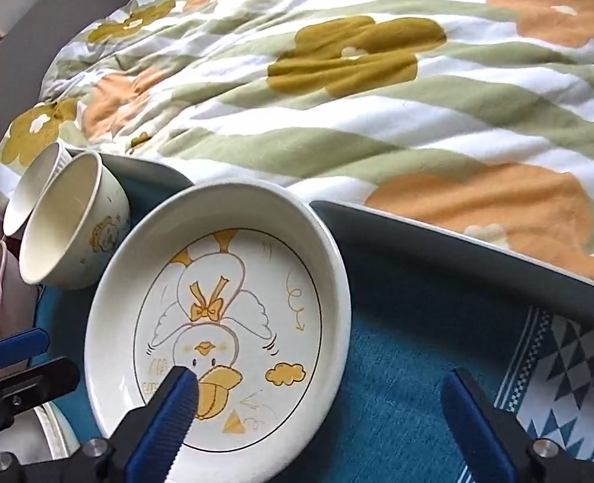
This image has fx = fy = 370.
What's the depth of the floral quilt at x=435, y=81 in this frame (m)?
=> About 0.444 meters
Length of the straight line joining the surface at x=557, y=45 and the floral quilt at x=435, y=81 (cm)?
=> About 23.8 centimeters
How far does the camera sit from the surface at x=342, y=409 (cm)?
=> About 15.8 centimeters
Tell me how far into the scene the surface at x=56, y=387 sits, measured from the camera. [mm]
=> About 152 millimeters
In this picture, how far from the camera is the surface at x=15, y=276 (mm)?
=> About 271 millimeters
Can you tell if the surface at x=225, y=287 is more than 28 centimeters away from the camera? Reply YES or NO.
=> NO
